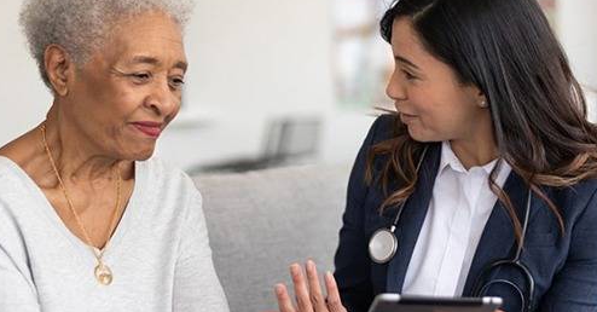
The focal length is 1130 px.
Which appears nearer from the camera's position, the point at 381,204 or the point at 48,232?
the point at 48,232

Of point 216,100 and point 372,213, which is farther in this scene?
point 216,100

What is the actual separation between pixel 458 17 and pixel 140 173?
60 cm

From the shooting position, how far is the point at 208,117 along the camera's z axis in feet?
22.6

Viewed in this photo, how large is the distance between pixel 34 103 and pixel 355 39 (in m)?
2.51

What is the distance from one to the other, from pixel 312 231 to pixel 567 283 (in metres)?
0.71

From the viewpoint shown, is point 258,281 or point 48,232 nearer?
point 48,232

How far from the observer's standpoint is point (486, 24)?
1.93 metres

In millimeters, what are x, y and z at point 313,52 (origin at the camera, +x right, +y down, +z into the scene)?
(91, -624, 6825)

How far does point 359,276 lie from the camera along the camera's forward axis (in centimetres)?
219

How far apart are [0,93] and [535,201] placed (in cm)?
336

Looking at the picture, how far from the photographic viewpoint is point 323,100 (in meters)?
6.84

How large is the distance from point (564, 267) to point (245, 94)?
5052 mm

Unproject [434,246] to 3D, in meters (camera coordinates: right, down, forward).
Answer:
(0.25, 0.16, 2.07)

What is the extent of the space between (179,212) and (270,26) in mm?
4997

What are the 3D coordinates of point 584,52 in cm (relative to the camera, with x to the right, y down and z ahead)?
(153, -55, 607)

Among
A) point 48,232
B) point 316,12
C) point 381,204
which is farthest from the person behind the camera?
point 316,12

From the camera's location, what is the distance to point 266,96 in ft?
22.7

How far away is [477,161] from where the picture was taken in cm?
207

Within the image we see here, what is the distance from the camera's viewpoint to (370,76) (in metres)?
6.83

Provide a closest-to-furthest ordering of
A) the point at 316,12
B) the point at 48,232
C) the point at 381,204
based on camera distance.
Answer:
the point at 48,232 < the point at 381,204 < the point at 316,12

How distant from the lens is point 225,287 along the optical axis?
91.5 inches

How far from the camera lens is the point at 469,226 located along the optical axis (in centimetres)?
205
